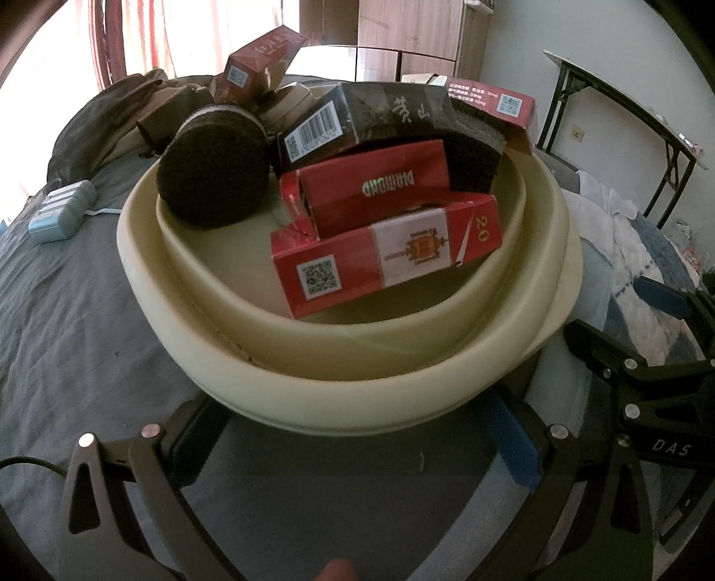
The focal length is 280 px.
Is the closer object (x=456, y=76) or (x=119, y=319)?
(x=119, y=319)

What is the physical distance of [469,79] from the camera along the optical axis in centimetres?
122.6

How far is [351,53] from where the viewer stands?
4.382 ft

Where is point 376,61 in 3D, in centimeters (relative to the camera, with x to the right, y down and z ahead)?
(14.4, -145.8, 130.0)

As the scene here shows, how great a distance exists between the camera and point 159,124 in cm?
19.7

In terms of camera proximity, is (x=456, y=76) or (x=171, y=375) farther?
(x=456, y=76)

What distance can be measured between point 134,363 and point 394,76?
1.865 m

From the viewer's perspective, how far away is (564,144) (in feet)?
3.987

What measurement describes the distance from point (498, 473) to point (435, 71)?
177.0cm

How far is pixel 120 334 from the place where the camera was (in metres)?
0.120

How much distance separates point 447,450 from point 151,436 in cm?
11.2

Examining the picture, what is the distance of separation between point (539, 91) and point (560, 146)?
1.290 ft

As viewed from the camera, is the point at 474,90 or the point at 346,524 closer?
the point at 346,524

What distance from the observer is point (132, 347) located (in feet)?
0.382

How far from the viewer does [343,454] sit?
96mm

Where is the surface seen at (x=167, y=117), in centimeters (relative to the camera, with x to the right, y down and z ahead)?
(-20.1, -18.6, 20.1)

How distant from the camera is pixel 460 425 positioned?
10.2 cm

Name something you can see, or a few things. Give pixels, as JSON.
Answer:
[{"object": "pale blue case", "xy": [62, 209]}, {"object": "cream basin", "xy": [357, 393]}, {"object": "red DIAMOND box", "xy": [375, 188]}, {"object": "black box", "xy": [367, 120]}]
